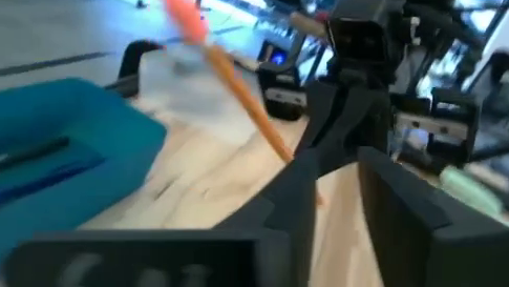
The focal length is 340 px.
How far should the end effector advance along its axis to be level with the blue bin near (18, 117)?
about 7.7 inches
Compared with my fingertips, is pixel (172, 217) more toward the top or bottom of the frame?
bottom
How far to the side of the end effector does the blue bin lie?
left by 11.1 inches
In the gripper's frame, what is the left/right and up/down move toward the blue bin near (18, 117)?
left by 11.1 inches, then down by 2.6 inches
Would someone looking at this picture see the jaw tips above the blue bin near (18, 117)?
no
